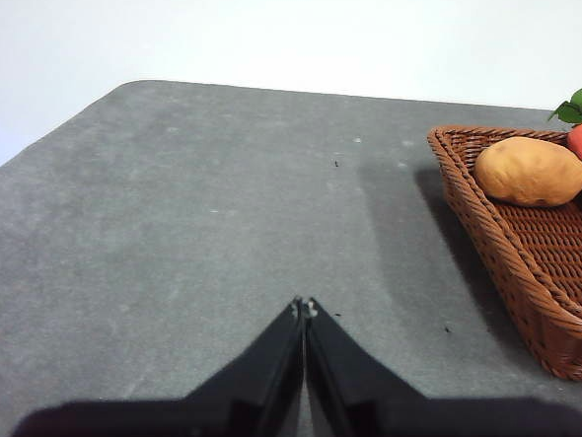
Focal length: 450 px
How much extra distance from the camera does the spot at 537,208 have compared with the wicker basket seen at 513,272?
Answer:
165 mm.
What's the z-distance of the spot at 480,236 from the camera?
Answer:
Looks like 319 mm.
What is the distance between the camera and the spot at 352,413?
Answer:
Depth: 68 mm.
